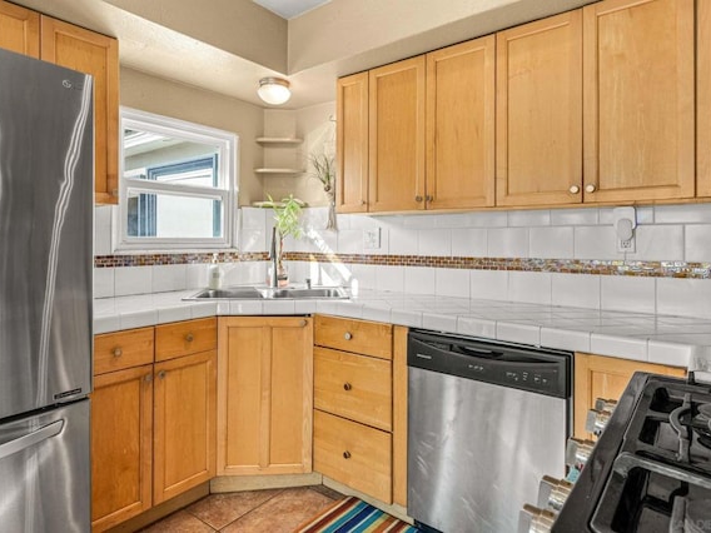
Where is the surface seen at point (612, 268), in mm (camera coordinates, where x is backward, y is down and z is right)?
(-2026, 8, 1139)

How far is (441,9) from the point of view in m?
2.02

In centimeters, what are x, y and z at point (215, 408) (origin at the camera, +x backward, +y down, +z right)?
(-224, 69, -67)

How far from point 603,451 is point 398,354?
1.42m

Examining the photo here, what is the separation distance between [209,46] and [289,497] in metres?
2.25

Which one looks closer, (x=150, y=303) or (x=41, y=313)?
(x=41, y=313)

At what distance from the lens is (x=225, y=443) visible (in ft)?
7.41

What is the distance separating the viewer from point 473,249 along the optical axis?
245 cm

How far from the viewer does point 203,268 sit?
113 inches

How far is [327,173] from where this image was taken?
9.96ft

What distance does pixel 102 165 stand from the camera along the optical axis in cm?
206

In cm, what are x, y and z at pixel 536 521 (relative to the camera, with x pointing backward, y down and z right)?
(-50, 28, 20)

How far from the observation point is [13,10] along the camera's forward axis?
5.92 ft

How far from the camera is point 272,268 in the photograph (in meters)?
3.02

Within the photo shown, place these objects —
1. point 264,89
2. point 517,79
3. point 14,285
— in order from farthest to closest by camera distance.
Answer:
point 264,89
point 517,79
point 14,285

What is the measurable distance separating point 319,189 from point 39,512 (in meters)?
2.26

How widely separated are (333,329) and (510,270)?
3.07 ft

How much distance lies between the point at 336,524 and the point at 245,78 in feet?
7.81

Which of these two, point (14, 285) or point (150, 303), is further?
point (150, 303)

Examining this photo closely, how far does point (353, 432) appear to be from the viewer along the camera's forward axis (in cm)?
217

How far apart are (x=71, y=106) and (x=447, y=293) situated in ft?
6.18

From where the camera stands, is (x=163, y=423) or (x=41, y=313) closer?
(x=41, y=313)

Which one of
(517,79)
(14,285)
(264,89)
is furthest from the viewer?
(264,89)
